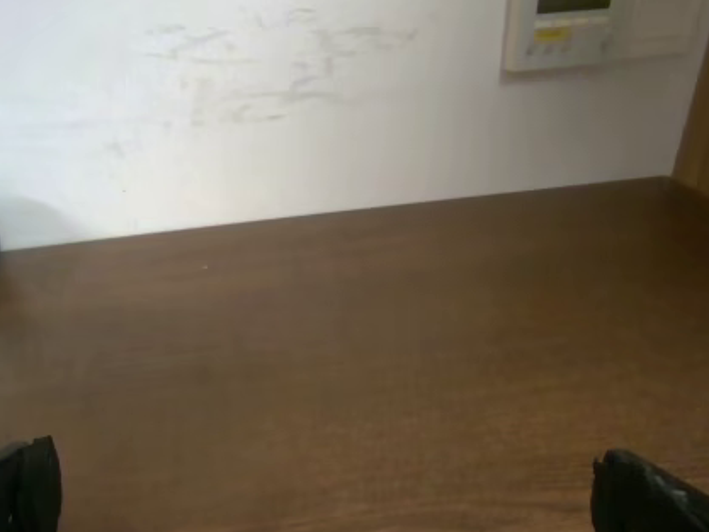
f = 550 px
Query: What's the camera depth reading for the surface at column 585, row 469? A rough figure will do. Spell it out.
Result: three hundred eleven millimetres
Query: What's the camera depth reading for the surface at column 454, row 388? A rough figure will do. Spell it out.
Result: three hundred seventy-one millimetres
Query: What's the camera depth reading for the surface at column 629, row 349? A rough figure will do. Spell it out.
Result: four hundred eight millimetres
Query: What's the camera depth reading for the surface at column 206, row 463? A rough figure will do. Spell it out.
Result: three hundred thirteen millimetres
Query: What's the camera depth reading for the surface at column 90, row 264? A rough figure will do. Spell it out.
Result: five hundred thirty-nine millimetres
